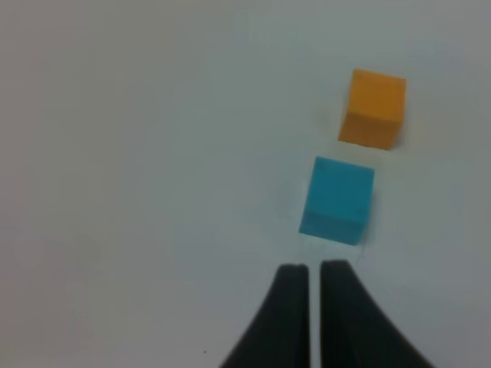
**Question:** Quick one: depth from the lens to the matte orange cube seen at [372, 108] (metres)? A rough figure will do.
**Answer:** Around 0.38 m

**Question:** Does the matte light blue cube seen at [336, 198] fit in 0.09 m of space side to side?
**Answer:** Yes

